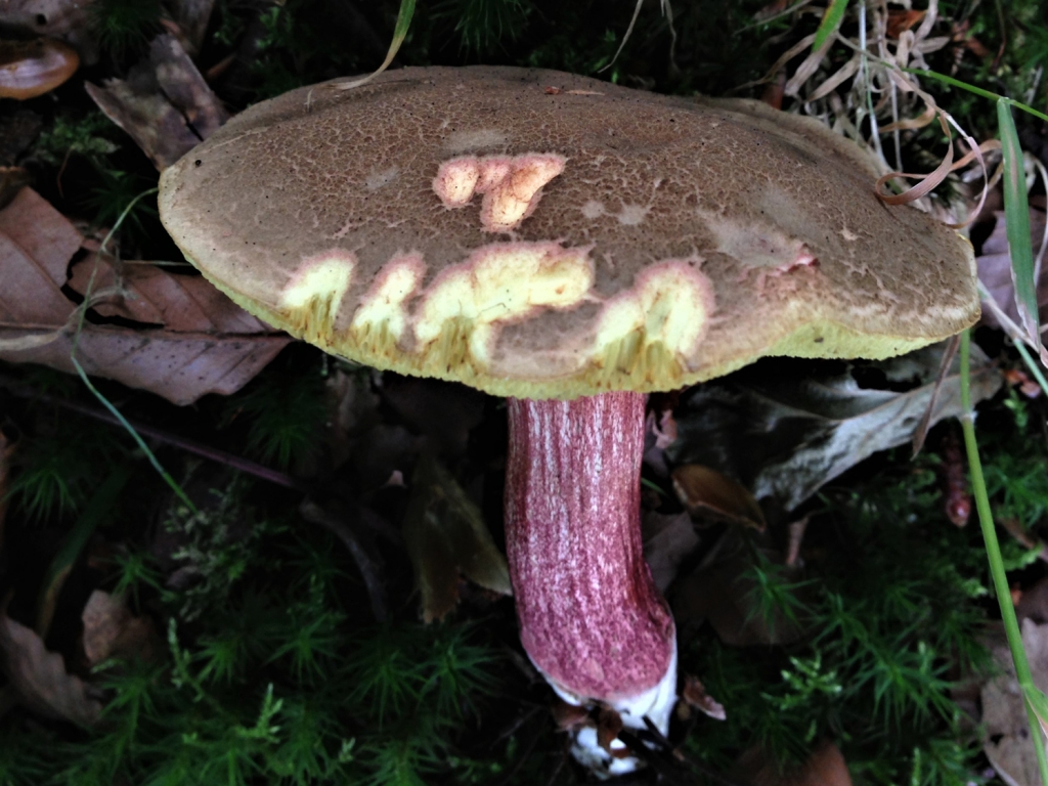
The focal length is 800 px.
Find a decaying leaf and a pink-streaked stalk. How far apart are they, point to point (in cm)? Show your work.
Decaying leaf: pixel (815, 417), depth ≈ 9.2 cm
Pink-streaked stalk: pixel (586, 556), depth ≈ 7.7 cm
Difference in the image plane ≈ 3.0 cm
Depth difference = 9.2 - 7.7 = 1.5 cm
Total distance = √(difference in the image plane² + depth difference²) = √(3.0² + 1.5²) = 3.4 cm
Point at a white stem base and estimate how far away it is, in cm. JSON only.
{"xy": [629, 717], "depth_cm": 8.5}
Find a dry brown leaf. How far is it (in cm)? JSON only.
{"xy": [447, 540], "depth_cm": 8.6}
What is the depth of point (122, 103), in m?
0.083
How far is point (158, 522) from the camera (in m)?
0.092
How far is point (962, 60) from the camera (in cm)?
9.0
